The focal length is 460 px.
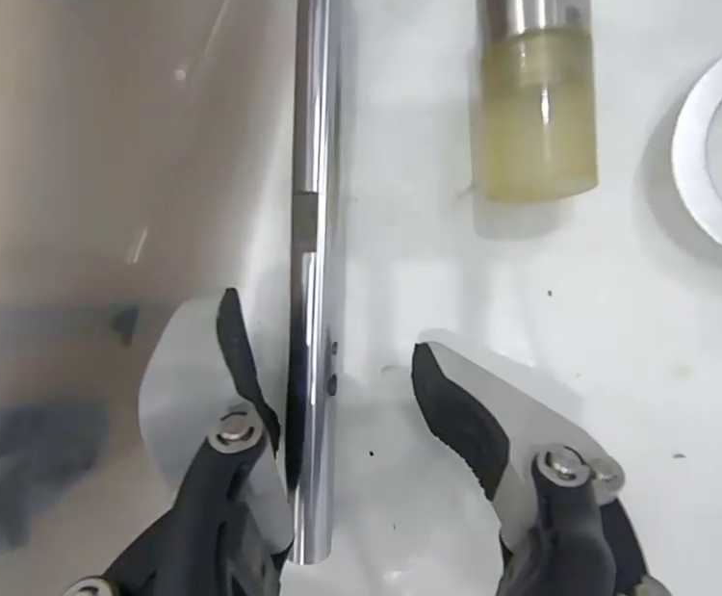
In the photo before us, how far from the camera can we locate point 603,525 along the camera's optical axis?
77 millimetres

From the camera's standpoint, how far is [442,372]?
109mm

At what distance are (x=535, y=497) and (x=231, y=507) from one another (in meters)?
0.055

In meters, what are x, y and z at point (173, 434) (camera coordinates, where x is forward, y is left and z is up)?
(0.096, 0.040, -0.029)

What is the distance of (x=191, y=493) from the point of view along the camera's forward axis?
0.258 feet

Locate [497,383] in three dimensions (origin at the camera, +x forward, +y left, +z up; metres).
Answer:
(0.106, -0.032, -0.020)

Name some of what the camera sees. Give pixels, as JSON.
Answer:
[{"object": "short cylinder", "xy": [535, 106]}, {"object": "long steel rod", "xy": [321, 143]}]

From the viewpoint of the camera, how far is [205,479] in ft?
0.266

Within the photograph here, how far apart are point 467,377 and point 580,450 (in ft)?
0.094

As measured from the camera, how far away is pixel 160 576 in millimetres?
67

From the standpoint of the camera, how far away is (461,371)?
10.9cm

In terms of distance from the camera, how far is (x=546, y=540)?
0.072 metres

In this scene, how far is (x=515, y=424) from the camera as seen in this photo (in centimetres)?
9.5
